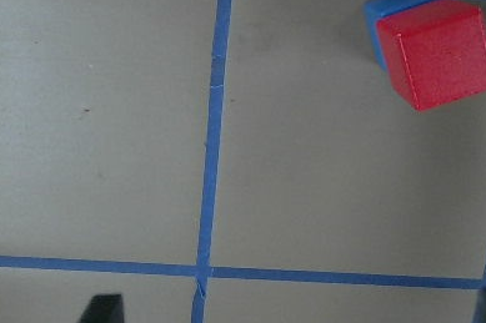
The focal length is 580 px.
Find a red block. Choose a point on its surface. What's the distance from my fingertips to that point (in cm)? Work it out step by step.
Where the fingertips would meet: at (296, 303), depth ~ 16.0 cm
Red block: at (435, 45), depth ~ 32.9 cm
Ahead = object depth - fingertip depth = 32.9 - 16.0 = 16.9 cm
Right of the fingertips ~ 9.1 cm
Down from the fingertips ~ -8.6 cm
Distance = sqrt(ahead**2 + right**2 + down**2) = sqrt(16.9**2 + 9.1**2 + (-8.6)**2) = 21.0 cm
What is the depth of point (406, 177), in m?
0.455
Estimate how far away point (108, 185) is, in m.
0.444
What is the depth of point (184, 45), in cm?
41.7
